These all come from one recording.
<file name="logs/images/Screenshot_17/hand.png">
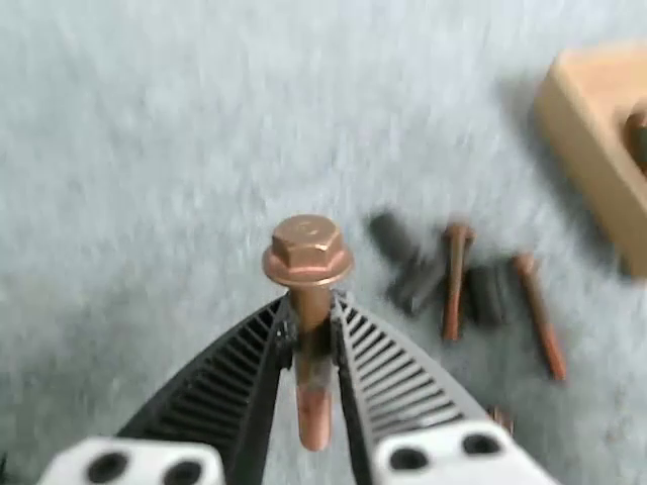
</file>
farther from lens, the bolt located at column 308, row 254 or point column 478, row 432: the bolt located at column 308, row 254
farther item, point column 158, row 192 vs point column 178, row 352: point column 158, row 192
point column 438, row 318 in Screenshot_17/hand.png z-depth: 0.268 m
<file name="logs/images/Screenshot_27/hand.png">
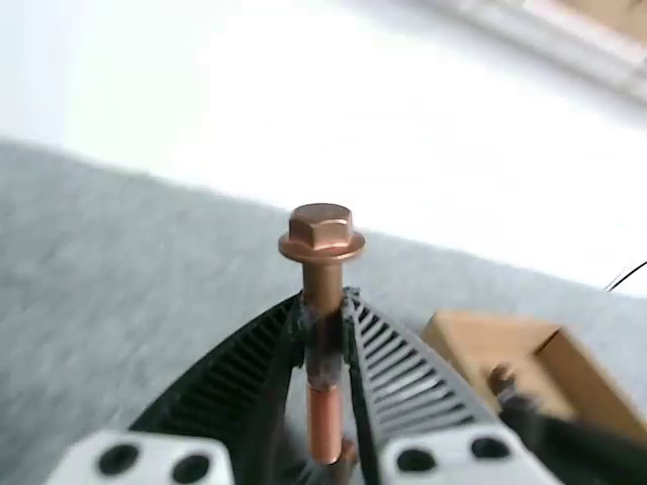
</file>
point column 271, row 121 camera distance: 0.446 m
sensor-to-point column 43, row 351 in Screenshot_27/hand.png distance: 0.272 m
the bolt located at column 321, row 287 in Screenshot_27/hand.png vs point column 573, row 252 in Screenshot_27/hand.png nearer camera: the bolt located at column 321, row 287 in Screenshot_27/hand.png
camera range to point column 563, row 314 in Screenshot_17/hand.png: 0.270 m
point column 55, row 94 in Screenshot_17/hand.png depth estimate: 0.346 m
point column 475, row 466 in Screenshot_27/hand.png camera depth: 0.070 m
